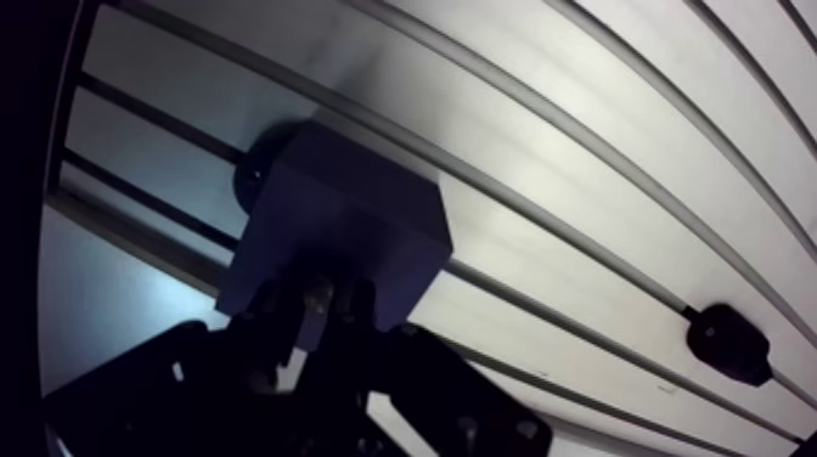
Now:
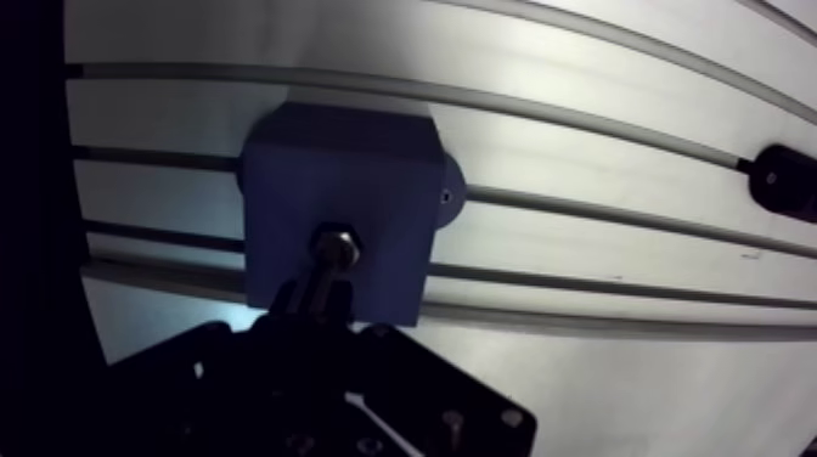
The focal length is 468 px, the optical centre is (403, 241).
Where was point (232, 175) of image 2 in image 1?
[233, 167]
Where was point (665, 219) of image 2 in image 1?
[604, 337]
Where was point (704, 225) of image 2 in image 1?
[636, 352]
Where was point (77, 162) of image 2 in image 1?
[79, 88]
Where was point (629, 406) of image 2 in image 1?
out of view
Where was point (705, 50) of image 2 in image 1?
[698, 207]
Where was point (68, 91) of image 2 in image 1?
[99, 15]
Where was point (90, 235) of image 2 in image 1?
[65, 164]
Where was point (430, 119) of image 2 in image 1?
[437, 186]
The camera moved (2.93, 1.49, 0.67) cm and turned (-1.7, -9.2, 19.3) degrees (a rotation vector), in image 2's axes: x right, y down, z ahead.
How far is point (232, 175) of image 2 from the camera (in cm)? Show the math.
Match in image 1: (233, 167)
Lens distortion: too large to triangulate
Depth ≈ 23.8 cm
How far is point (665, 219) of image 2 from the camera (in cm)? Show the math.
Match in image 1: (604, 337)
Lens distortion: too large to triangulate
Depth ≈ 26.1 cm
